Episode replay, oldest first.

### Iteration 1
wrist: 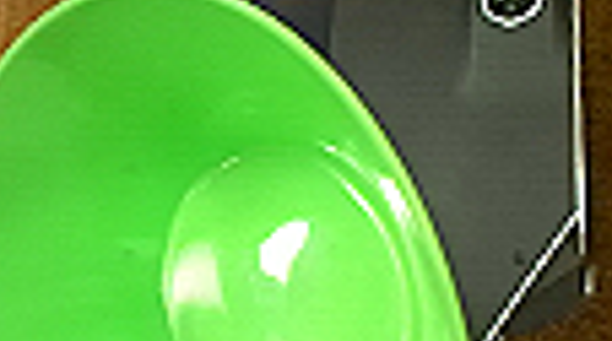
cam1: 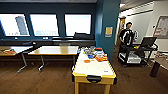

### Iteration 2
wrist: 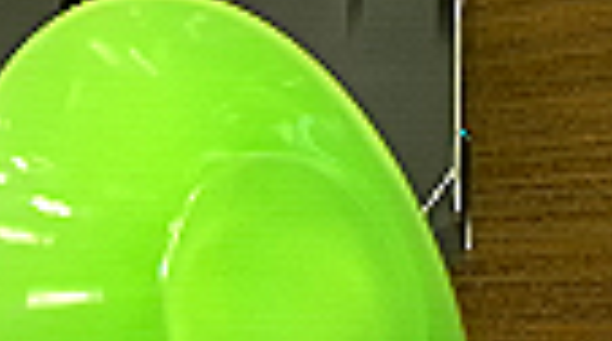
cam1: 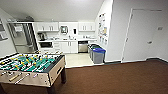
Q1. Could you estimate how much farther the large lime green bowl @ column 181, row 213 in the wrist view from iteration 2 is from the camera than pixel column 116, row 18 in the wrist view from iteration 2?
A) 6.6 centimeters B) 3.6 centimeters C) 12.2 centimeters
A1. B) 3.6 centimeters

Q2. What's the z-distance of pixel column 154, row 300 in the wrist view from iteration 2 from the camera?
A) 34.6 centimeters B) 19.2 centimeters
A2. B) 19.2 centimeters

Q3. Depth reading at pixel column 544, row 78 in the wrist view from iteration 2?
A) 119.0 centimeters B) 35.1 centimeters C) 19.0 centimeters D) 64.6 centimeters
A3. D) 64.6 centimeters

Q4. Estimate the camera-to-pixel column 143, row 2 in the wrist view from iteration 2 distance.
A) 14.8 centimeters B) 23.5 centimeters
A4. A) 14.8 centimeters

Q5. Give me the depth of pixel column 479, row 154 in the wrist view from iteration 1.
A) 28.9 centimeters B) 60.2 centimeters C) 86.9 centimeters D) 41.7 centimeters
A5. D) 41.7 centimeters

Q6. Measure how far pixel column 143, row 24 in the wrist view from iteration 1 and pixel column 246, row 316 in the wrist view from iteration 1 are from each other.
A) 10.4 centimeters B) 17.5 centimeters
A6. A) 10.4 centimeters

